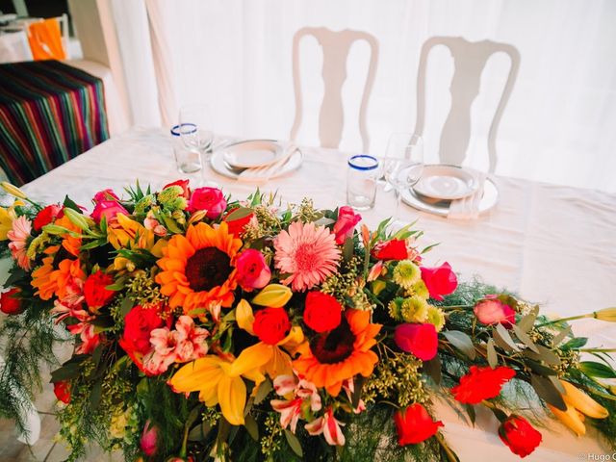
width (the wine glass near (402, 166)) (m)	0.09
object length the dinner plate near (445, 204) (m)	0.23
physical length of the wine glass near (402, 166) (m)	0.22
